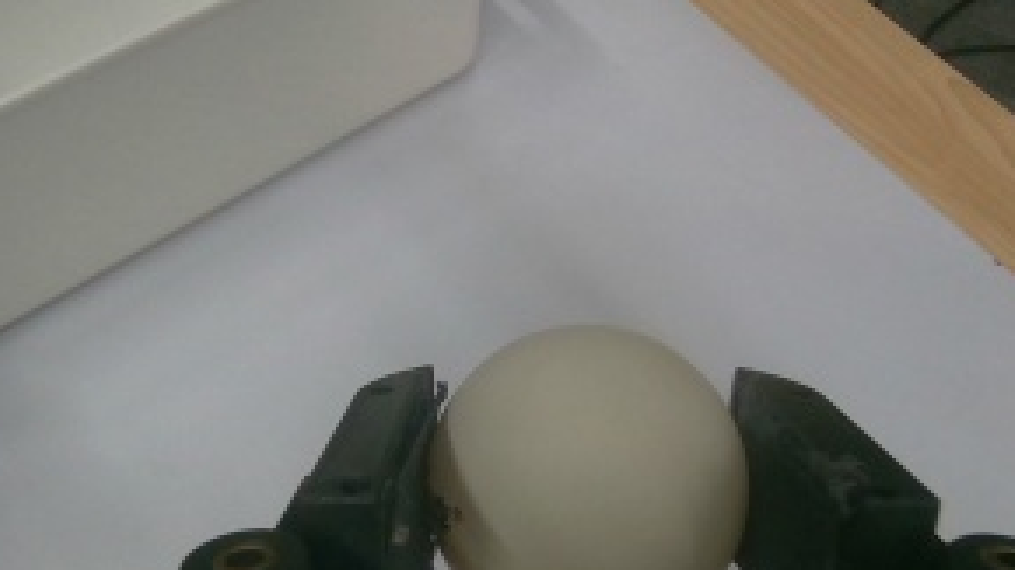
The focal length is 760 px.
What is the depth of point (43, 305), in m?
0.296
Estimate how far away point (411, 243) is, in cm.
31.4
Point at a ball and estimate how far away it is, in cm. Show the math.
Position in the image: (586, 452)
Opposite edges: (446, 510), (743, 460)
Apparent size = sqrt((743 - 446)^2 + (510 - 460)^2) = 301 px
Actual size: about 3.6 cm
Distance from the camera = focal length * actual size / apparent size = 760 * 3.6 / 301 = 9.1 cm
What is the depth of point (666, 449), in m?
0.087
